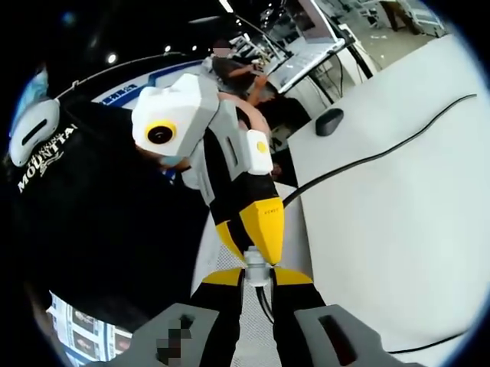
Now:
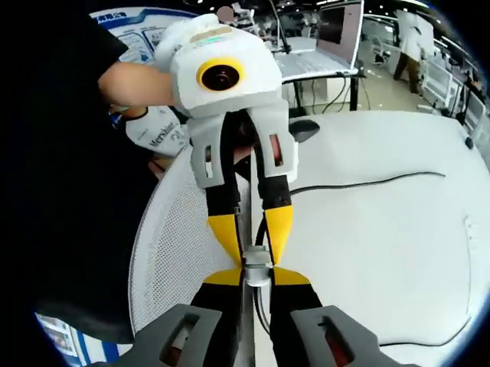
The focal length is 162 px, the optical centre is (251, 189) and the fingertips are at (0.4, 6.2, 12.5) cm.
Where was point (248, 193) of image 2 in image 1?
[297, 196]
